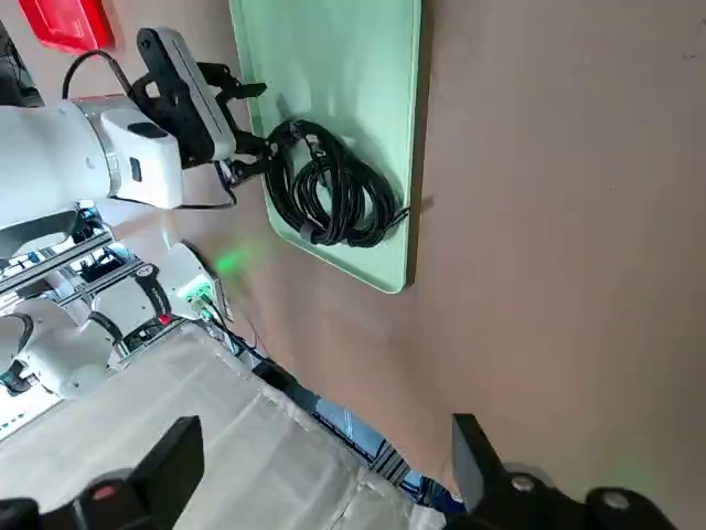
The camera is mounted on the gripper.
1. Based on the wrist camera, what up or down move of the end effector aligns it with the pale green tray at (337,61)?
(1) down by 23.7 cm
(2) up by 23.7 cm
(2) up by 23.7 cm
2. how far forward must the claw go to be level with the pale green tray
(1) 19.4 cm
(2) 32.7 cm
(2) 32.7 cm
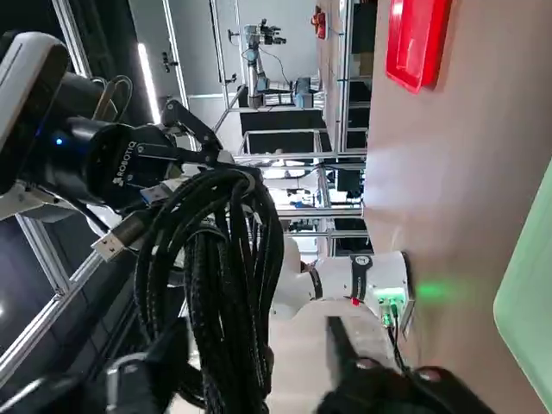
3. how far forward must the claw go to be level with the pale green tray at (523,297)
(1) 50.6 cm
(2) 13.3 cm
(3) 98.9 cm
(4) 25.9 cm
(4) 25.9 cm
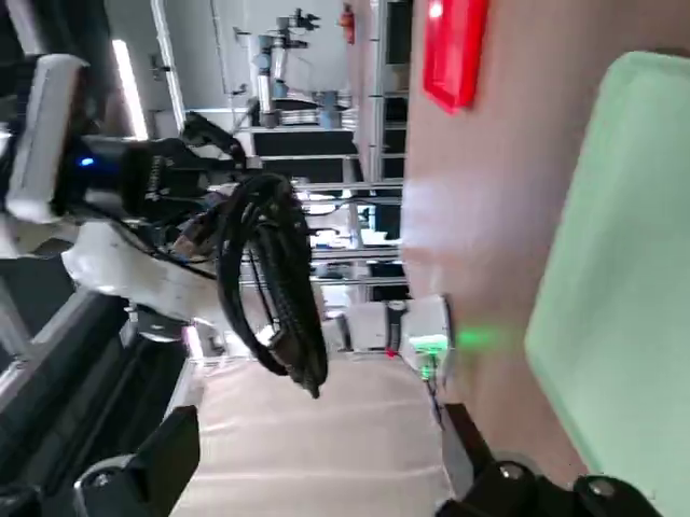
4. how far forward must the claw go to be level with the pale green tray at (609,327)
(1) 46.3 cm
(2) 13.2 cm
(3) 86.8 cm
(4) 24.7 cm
(4) 24.7 cm
